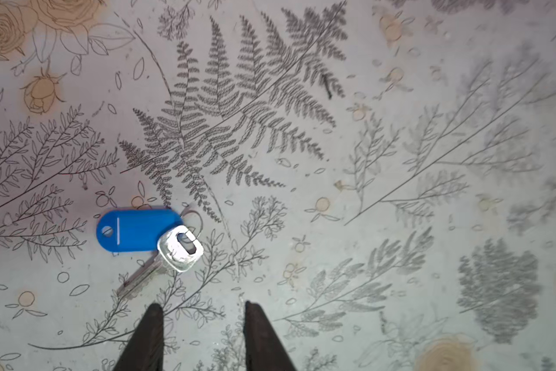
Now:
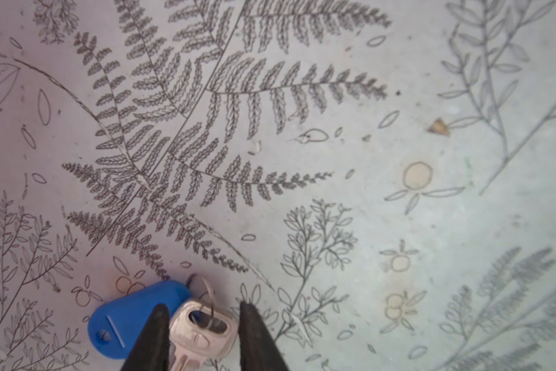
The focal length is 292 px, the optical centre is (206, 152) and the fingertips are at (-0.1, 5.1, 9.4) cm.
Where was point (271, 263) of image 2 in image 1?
[235, 222]
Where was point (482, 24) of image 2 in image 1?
[369, 147]
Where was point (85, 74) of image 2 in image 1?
[175, 65]
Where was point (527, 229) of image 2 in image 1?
[358, 250]
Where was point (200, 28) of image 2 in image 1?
[251, 78]
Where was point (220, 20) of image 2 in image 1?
[262, 81]
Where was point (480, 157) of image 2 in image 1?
[350, 207]
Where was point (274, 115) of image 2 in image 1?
[269, 142]
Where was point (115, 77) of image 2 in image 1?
[193, 77]
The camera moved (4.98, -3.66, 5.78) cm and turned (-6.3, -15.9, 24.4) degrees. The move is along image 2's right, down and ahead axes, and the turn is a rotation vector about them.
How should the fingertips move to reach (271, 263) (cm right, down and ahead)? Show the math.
In image 1: (235, 222)
Lens distortion: small
Corrected for the turn = (235, 222) rotated by (6.3, 15.9, -24.4) degrees = (340, 157)
Disparity in y = 157 − 263 = -106 px
Pixels from centre = 157 − 152 = 5 px
Depth = (focal length × move down − pixels from centre × move ahead) / disparity = (292 × (-3.66) − 5 × 5.78) / (-106) = (-1068.72 − 28.9) / (-106) = -1097.62 / (-106) = 10.4 cm
Right of the camera ≈ 2.3 cm
Down from the camera ≈ 3.7 cm
From the fingertips = (right, down, depth) − fingertips = (2.3, 3.7, 10.4) − (-0.1, 5.1, 9.4) = (2.4, -1.4, 1.0) cm
Between the fingers? maybe
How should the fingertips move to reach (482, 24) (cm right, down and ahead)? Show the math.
In image 1: (369, 147)
Lens distortion: small, but non-square pixels can throw off triangulation
Estimated depth ≈ 8.4 cm
Right of the camera ≈ 8.0 cm
Down from the camera ≈ -3.4 cm
From the fingertips = (right, down, depth) − fingertips = (8.0, -3.4, 8.4) − (-0.1, 5.1, 9.4) = (8.1, -8.5, -1.0) cm
Between the fingers? no
